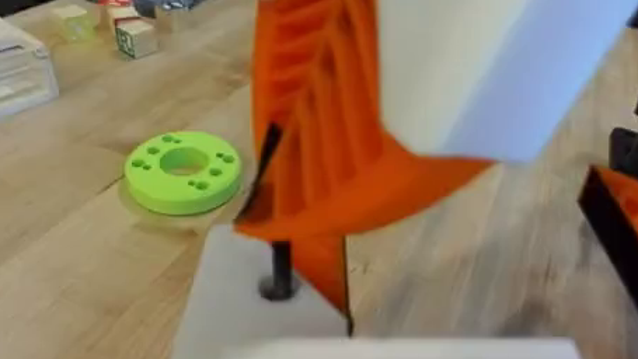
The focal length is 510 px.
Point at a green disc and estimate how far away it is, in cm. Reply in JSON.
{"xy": [184, 166], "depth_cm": 42.6}
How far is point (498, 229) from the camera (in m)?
0.420
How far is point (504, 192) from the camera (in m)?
0.458
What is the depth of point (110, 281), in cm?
33.3
